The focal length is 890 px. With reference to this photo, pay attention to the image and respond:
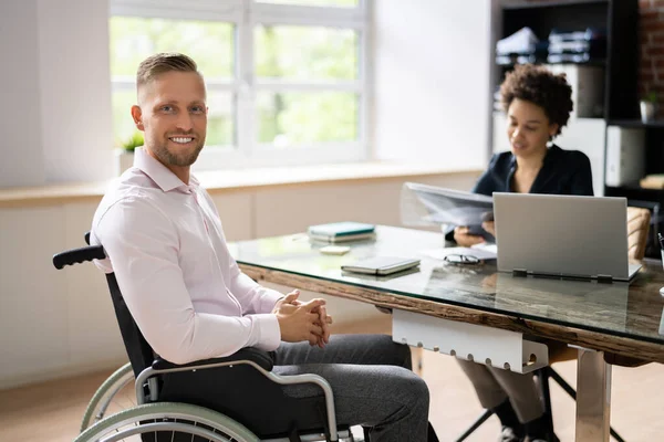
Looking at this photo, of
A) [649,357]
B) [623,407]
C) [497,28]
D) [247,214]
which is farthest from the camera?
[497,28]

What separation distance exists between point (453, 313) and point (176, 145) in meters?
0.76

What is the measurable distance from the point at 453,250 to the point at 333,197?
1936 mm

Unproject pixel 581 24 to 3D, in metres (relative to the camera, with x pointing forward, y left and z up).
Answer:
(5.27, -1.48, 1.17)

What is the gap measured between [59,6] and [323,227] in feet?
6.15

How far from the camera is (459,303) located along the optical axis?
2127mm

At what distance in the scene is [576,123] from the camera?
5.02 m

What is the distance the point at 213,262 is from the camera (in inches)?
79.0

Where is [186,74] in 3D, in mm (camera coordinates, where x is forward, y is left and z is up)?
(2025, 333, 335)

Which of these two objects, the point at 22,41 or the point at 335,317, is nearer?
the point at 22,41

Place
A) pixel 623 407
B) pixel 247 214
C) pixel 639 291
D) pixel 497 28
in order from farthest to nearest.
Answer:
pixel 497 28, pixel 247 214, pixel 623 407, pixel 639 291

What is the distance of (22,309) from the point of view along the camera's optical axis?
3.67 meters

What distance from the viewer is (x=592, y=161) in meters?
5.05

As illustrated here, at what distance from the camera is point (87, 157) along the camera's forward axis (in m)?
4.23

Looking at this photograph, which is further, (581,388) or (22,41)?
(22,41)

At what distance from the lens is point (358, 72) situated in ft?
19.4

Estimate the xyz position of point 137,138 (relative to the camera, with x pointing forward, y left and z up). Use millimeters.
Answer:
(4367, 957, 406)

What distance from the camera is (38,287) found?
3.70 m

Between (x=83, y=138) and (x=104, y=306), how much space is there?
843 millimetres

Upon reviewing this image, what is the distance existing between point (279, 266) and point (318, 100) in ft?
10.6

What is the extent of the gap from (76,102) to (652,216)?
9.98 ft

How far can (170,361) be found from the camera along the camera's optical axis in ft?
6.11
